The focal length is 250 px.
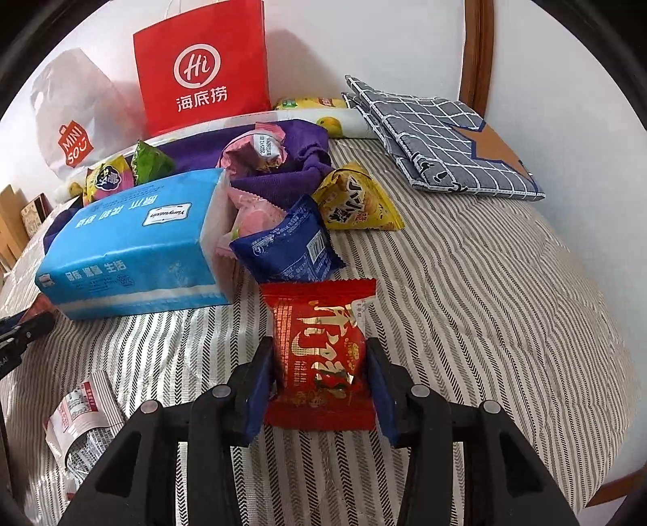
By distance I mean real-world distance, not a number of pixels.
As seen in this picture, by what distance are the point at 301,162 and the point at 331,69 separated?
379mm

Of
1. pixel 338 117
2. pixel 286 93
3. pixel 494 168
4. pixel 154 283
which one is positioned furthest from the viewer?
pixel 286 93

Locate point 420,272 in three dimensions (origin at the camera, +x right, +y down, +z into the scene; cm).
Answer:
(6.9, -0.6, 16.1)

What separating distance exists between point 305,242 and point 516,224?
0.251 meters

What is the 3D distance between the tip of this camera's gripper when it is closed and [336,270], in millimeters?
56

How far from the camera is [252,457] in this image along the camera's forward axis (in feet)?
0.289

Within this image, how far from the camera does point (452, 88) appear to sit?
0.403m

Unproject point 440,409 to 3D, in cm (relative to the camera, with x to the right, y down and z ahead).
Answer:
(3.8, 4.0, 6.3)

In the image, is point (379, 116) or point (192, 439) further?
point (379, 116)

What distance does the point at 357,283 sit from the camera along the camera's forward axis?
0.374 ft

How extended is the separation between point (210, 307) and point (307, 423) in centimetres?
8.8

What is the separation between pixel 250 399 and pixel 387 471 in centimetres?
7.1

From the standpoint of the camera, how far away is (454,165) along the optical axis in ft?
0.770

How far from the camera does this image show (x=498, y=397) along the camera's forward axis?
10.0 cm

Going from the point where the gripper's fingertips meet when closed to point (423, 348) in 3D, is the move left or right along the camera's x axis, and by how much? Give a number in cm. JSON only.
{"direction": "right", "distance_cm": 5.5}

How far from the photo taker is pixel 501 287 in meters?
0.153

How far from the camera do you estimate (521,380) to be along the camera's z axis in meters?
0.104

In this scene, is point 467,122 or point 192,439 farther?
point 467,122

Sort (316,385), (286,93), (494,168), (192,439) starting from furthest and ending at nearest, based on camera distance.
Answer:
(286,93)
(494,168)
(316,385)
(192,439)

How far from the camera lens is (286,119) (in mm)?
309

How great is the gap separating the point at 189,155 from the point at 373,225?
30.0cm

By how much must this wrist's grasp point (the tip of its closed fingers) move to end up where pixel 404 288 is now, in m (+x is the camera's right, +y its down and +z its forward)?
(0.054, -0.032, 0.024)

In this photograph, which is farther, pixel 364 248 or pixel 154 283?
pixel 364 248

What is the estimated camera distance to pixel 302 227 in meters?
0.129

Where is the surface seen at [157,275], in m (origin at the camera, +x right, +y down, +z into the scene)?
(-0.085, -0.003, 0.111)

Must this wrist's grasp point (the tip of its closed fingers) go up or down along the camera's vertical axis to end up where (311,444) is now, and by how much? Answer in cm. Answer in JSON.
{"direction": "down", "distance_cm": 3.6}

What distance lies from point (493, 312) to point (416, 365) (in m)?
0.073
